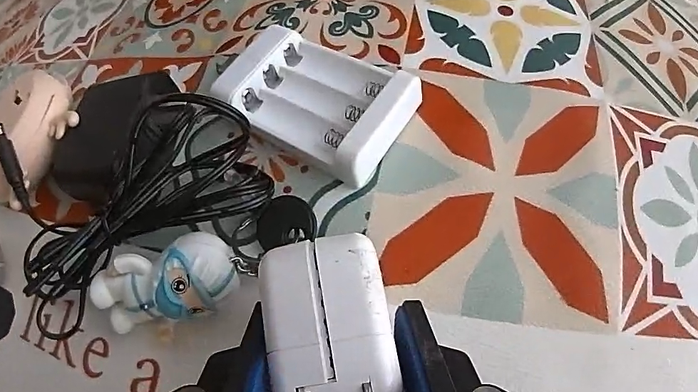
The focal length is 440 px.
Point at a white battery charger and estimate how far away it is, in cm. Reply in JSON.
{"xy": [321, 104], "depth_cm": 17.0}
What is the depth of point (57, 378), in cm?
14.1
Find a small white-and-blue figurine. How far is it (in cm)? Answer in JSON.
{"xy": [160, 285], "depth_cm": 12.5}
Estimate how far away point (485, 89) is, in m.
0.172
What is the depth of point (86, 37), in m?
0.237
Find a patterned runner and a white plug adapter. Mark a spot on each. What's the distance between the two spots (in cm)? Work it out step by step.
Patterned runner: at (687, 110), depth ≈ 15.4 cm
White plug adapter: at (326, 328), depth ≈ 9.5 cm
Offset in the image plane ≈ 18.0 cm
Depth offset = 15.4 - 9.5 = 5.9 cm
Distance = √(offset in the image plane² + depth offset²) = √(18.0² + 5.9²) = 18.9 cm
